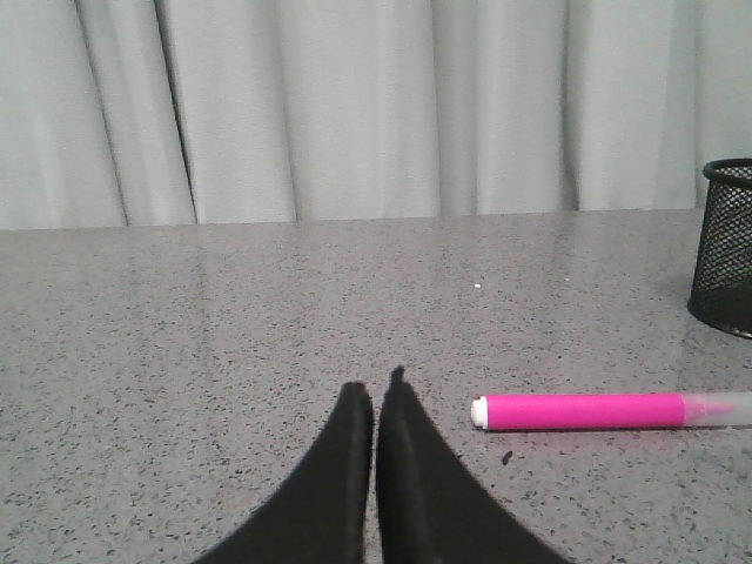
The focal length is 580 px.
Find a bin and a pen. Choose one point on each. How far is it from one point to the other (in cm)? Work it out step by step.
Bin: pixel (723, 247), depth ≈ 36.3 cm
Pen: pixel (599, 409), depth ≈ 27.4 cm
Gap across the image ≈ 13.5 cm
Depth gap = 36.3 − 27.4 = 8.9 cm
Distance = √(gap across the image² + depth gap²) = √(13.5² + 8.9²) = 16.2 cm
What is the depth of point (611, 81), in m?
0.597
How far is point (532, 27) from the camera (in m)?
0.571
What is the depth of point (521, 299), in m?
0.421
